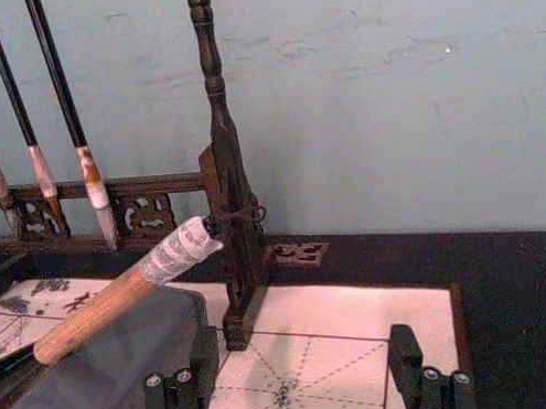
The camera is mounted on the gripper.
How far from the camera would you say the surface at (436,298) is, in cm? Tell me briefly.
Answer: 29.9 centimetres, roughly.
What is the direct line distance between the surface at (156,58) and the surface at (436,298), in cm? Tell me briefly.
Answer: About 31.1 centimetres.
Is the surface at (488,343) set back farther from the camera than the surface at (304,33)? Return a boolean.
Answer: False
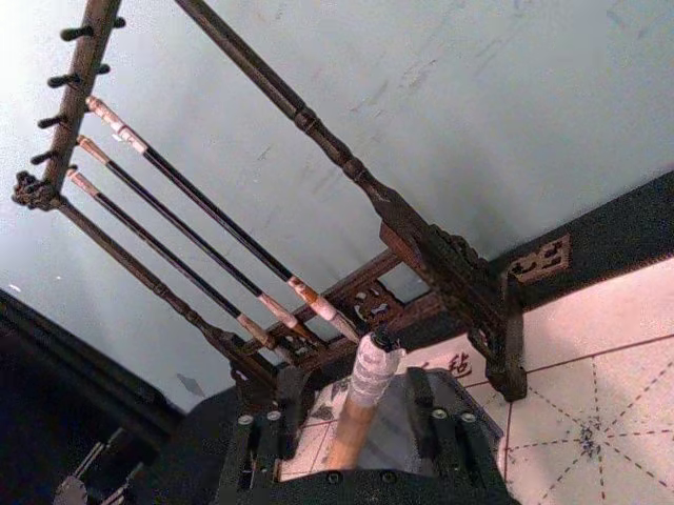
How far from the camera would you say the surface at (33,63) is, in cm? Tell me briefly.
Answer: 45.3 centimetres, roughly.
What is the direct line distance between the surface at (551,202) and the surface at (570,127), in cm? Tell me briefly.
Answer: About 6.4 centimetres.
